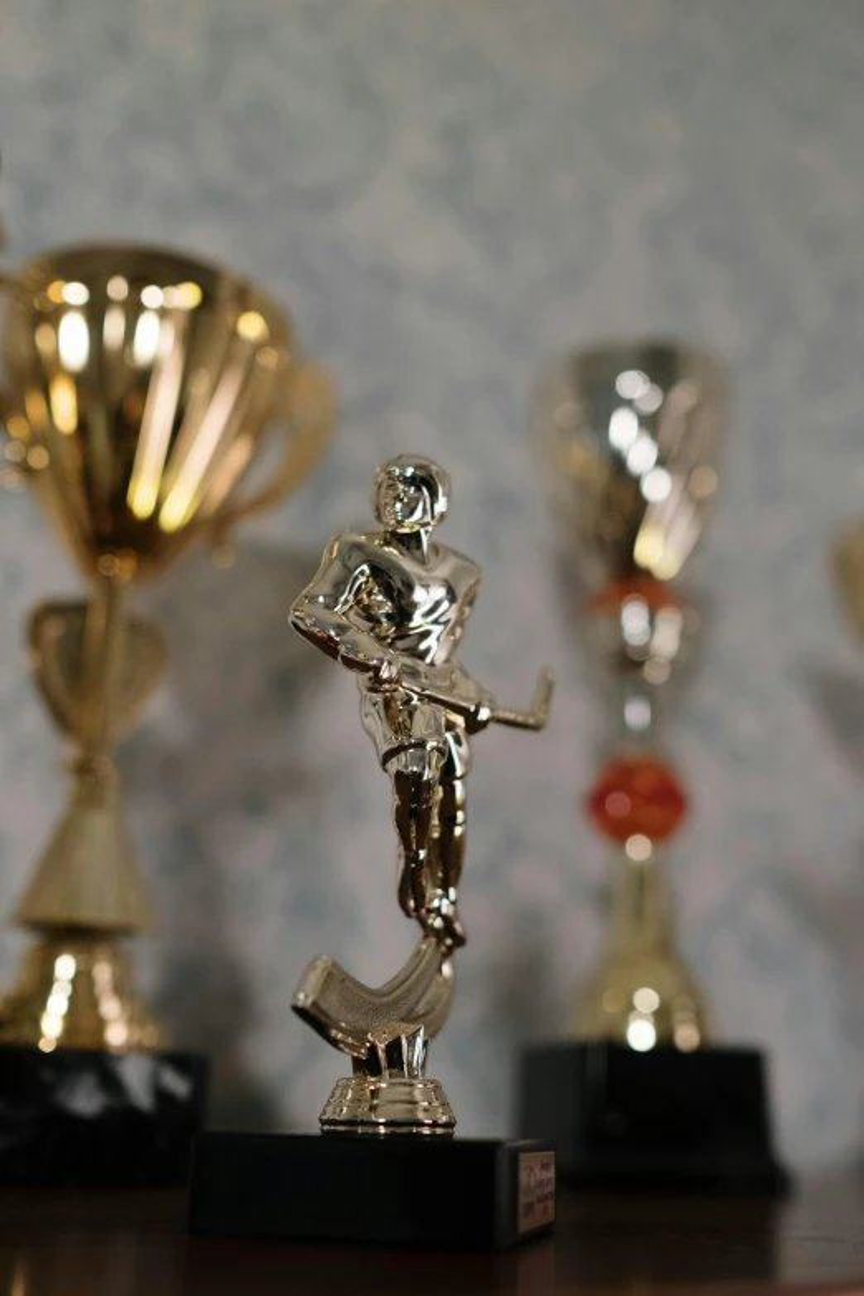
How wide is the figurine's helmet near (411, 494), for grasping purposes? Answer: 0.018 metres
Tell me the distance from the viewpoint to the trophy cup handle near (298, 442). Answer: 0.638 metres
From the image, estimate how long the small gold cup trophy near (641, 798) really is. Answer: 0.265 metres
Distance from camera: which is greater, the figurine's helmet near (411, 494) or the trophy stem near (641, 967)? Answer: The trophy stem
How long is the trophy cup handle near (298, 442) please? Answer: 0.062 metres
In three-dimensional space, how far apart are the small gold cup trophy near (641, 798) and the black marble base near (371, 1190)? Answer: 0.248 metres
